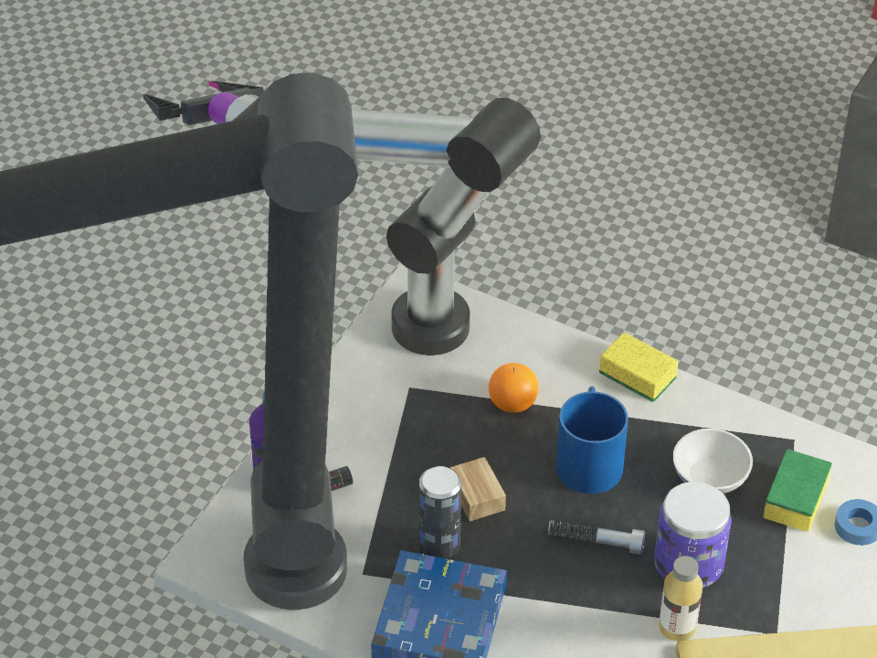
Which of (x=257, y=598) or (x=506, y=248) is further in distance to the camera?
(x=506, y=248)

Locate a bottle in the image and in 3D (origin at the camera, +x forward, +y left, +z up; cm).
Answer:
(681, 600), at (274.3, -29.6, -33.2)

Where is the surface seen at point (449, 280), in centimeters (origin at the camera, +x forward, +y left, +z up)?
(307.2, -1.4, 6.7)

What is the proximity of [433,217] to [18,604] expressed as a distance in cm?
110.9

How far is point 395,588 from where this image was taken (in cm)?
281.7

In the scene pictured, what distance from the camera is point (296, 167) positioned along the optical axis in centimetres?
230.4

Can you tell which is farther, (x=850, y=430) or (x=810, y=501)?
(x=850, y=430)

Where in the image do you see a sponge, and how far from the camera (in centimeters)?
(797, 490), 292.2 centimeters

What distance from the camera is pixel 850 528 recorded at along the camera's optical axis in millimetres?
2904

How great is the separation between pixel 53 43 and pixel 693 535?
228.3 centimetres

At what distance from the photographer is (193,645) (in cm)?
356.5

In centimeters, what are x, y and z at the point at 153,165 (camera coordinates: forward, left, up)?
(232.6, 29.4, 16.9)

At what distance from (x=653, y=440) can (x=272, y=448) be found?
61.0cm

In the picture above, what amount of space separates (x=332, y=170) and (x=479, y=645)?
2.384ft

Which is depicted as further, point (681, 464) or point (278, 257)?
point (681, 464)

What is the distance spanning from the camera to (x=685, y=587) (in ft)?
8.97

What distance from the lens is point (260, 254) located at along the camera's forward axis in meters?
4.17

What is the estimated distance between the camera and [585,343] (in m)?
3.15

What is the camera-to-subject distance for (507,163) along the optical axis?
2808mm
